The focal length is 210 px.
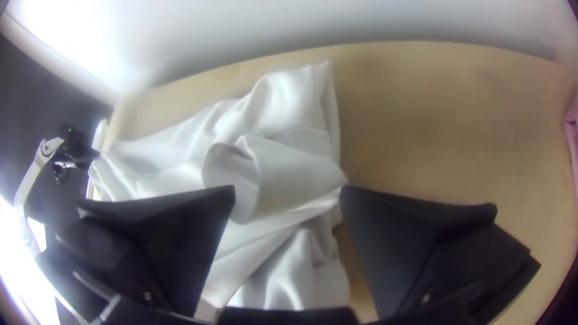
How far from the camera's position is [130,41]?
15.19 inches

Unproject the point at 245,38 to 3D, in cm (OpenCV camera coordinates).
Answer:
(-8.6, -19.5, 36.5)

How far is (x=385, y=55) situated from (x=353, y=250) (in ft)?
0.564

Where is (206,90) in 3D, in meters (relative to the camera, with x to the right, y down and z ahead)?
(-0.117, -0.067, 0.270)

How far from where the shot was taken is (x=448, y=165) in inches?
4.71

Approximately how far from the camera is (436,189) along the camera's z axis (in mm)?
119

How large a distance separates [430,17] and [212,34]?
1.307 ft

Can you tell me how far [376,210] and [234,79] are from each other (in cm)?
22.9

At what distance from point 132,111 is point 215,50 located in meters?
0.260

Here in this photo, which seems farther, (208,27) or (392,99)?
(208,27)

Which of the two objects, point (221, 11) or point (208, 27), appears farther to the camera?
point (208, 27)

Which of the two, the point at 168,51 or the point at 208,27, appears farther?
the point at 168,51

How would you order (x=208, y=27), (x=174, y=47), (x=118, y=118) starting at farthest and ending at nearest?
(x=118, y=118) > (x=174, y=47) > (x=208, y=27)

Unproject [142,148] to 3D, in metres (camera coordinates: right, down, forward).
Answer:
(-0.228, 0.017, 0.263)

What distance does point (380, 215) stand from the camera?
0.073m

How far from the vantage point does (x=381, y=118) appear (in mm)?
156

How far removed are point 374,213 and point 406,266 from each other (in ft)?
0.092

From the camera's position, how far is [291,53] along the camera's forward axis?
0.226 m

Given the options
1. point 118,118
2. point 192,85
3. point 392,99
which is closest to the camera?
point 392,99

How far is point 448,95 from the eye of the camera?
134mm

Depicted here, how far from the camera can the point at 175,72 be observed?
0.525 metres

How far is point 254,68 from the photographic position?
0.242 m

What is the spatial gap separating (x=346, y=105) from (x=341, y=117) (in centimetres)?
1.2
